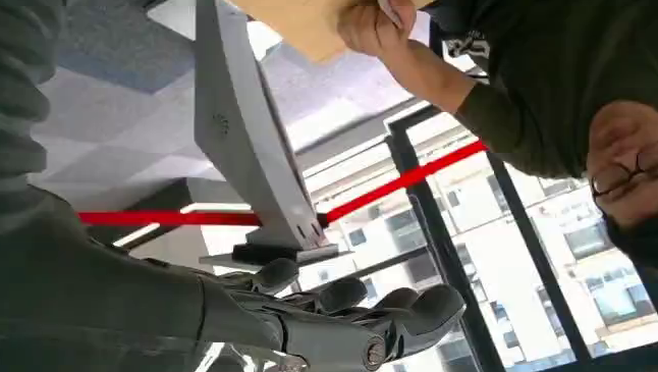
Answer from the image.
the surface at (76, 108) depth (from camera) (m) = 1.93
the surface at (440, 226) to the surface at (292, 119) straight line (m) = 1.37
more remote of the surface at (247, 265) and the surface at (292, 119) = surface at (292, 119)
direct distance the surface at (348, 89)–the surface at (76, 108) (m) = 1.43
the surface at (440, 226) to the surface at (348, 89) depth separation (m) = 0.61
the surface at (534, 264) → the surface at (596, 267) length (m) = 0.39
